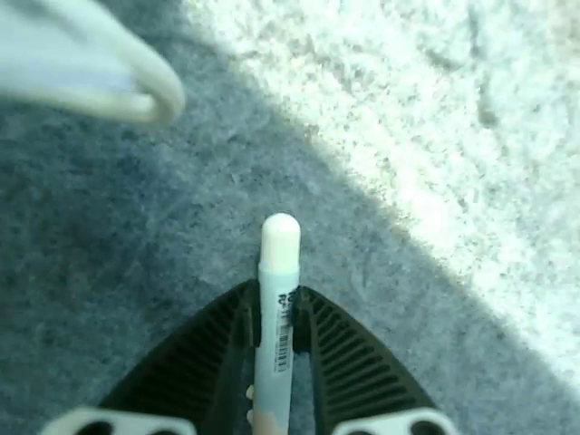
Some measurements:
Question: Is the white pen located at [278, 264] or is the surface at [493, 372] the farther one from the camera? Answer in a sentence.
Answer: Of the white pen located at [278, 264] and the surface at [493, 372], the one with the larger depth is the surface at [493, 372].

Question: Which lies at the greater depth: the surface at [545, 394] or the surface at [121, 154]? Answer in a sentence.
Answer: Looking at the surface at [545, 394] and the surface at [121, 154], the one further back is the surface at [545, 394].

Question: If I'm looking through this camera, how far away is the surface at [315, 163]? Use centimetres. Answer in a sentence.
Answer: The estimated depth of the surface at [315, 163] from the camera is 12.9 centimeters.

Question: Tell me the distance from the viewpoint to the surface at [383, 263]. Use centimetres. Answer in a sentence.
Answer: The surface at [383, 263] is at a depth of 13.7 centimeters.

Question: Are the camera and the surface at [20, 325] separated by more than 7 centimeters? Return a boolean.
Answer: true

